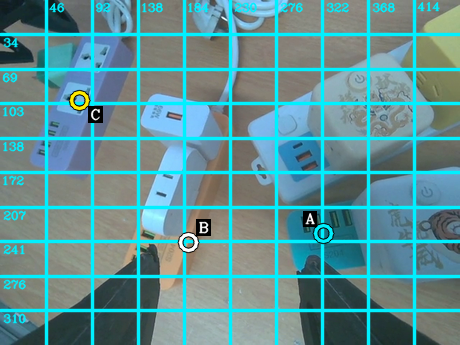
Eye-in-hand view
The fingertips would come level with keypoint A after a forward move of 101 mm.
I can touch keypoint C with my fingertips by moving 156 mm left, 10 mm up and 219 mm forward.
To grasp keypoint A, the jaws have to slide right.
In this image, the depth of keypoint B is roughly 234 mm.
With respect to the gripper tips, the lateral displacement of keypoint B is 34 mm left.
